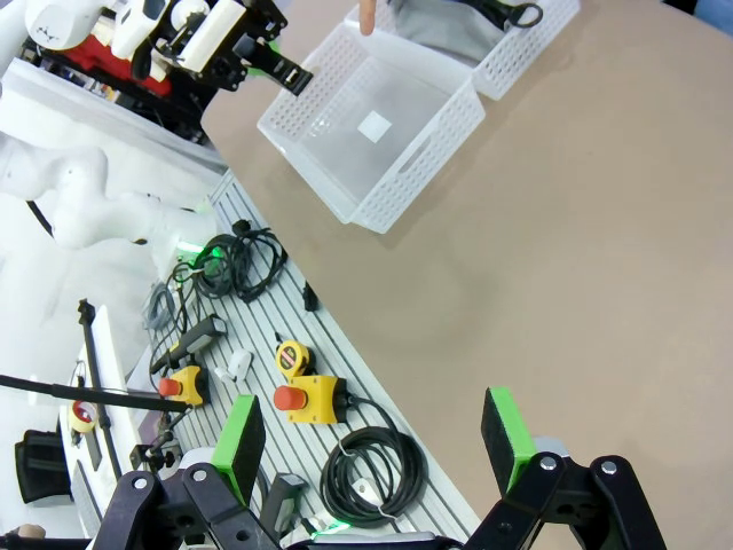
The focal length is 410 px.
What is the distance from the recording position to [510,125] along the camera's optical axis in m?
0.43

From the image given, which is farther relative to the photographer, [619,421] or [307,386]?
[307,386]

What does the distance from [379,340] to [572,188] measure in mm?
267

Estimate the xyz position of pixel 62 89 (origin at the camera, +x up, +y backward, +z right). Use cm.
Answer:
(79.3, -125.2, -125.3)

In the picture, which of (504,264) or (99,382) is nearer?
(504,264)

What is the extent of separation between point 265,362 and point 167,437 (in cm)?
31.6

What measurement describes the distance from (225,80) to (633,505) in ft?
1.68

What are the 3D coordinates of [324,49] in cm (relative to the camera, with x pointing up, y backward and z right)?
(35.4, -56.5, -6.4)

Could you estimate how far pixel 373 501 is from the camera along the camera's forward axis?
55.1 centimetres

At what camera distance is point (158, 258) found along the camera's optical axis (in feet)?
2.92

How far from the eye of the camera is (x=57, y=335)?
1.57m

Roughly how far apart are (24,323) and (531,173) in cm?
199.9

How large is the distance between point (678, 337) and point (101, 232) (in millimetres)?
932

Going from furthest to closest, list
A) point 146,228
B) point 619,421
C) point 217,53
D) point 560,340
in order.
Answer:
point 146,228, point 217,53, point 560,340, point 619,421

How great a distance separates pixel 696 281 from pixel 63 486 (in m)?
2.70

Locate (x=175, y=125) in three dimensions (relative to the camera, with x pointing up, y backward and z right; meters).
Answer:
(0.886, -2.070, -1.077)

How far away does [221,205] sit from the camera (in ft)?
3.25

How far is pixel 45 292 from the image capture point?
1.45m

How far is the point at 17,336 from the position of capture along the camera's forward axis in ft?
4.57

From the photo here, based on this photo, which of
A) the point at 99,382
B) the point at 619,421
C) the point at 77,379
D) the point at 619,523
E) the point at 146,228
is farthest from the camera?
the point at 77,379

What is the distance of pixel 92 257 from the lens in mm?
1598

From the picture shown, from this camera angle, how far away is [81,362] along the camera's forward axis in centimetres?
112.1

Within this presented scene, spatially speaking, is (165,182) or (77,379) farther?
(165,182)
